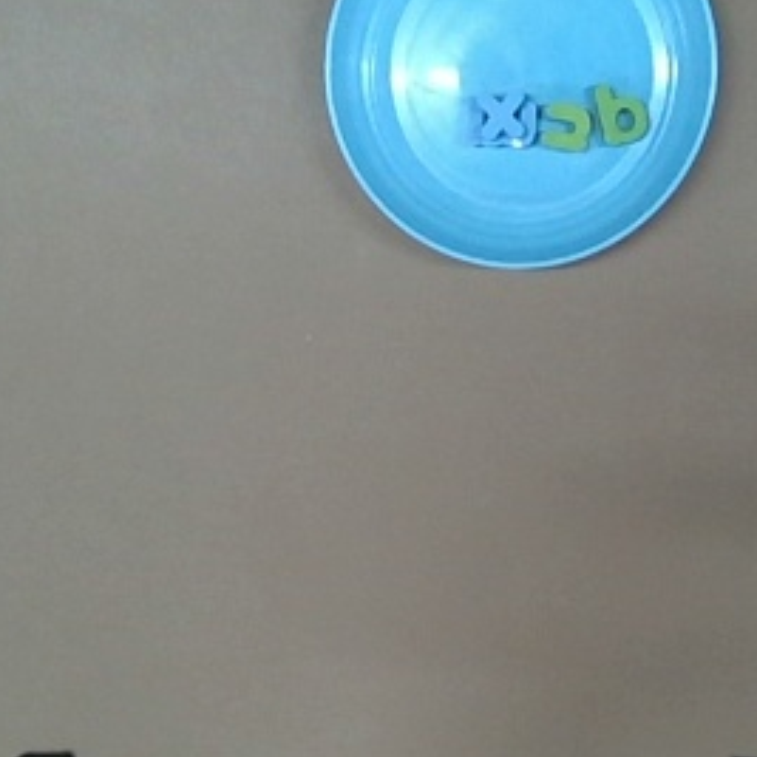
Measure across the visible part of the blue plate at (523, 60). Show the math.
True span ≈ 19.7 cm
Opposite edges: (327, 66), (715, 66)
Span in the image = 715 - 327 = 388 px
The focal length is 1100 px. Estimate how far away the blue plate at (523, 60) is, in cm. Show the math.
Distance from the camera = focal length · true span / span in the image = 1100 · 19.7 / 388 = 55.9 cm
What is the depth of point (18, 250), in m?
0.61
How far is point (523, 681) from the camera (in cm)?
65.5
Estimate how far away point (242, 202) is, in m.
0.60
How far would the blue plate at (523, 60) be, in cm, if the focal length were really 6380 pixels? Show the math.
Distance from the camera = focal length · true span / span in the image = 6380 · 19.7 / 388 = 323.9 cm
